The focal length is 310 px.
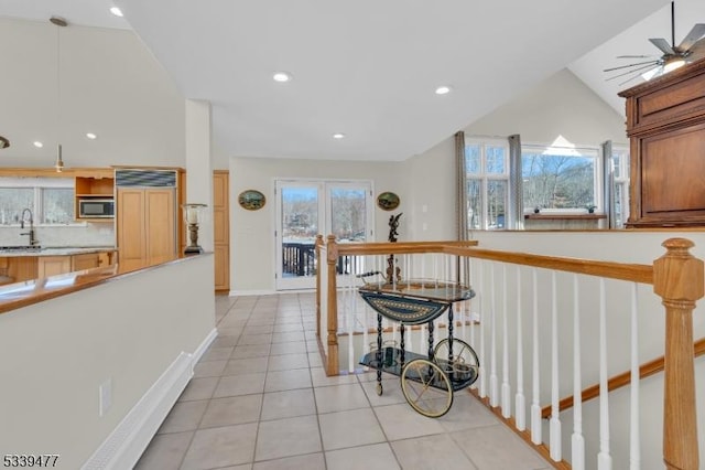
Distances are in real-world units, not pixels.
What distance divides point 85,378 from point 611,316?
3.62 meters

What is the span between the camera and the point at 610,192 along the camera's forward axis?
6.32 m

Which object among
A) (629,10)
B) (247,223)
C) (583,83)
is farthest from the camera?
(583,83)

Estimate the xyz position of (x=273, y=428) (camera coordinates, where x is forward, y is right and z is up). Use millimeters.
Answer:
(1789, -451, -1107)

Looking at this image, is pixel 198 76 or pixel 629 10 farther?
pixel 198 76

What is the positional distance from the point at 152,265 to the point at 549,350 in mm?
3617

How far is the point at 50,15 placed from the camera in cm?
438

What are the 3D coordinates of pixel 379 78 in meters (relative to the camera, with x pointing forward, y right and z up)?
(2.64, 0.23, 1.32)

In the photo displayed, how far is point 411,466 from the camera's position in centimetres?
150

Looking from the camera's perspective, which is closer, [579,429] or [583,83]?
[579,429]

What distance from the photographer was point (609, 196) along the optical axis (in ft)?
20.7

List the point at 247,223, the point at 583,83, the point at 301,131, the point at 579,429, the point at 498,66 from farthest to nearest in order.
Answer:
the point at 583,83 > the point at 247,223 > the point at 301,131 > the point at 498,66 > the point at 579,429

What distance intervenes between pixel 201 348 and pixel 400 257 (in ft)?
10.3

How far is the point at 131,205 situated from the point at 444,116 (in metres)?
4.91

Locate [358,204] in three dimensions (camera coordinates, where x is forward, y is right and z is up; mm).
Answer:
(5785, 112, 561)

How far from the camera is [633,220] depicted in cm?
275

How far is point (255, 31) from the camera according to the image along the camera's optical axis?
199cm

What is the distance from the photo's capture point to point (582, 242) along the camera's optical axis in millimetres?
2982

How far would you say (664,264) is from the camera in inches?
37.1

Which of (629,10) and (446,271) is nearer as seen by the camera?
(629,10)

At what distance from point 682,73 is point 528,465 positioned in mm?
2983

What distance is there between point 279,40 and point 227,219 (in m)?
3.98

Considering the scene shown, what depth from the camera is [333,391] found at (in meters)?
2.21
